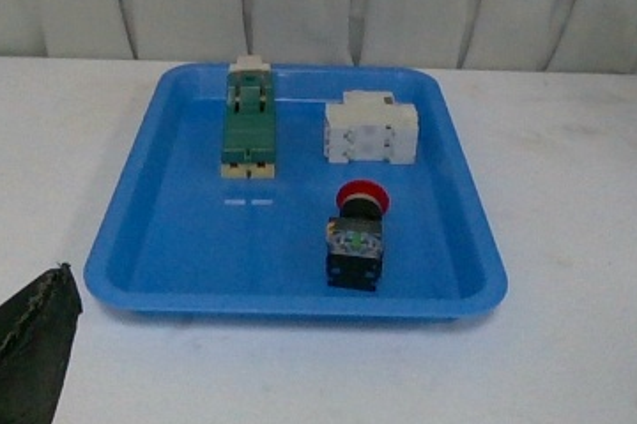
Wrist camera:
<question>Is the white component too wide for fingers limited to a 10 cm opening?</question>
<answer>Nope</answer>
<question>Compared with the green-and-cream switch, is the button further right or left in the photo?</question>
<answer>Right</answer>
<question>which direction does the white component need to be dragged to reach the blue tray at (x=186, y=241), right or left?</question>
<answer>Left</answer>
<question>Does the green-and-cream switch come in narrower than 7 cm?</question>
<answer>Yep</answer>
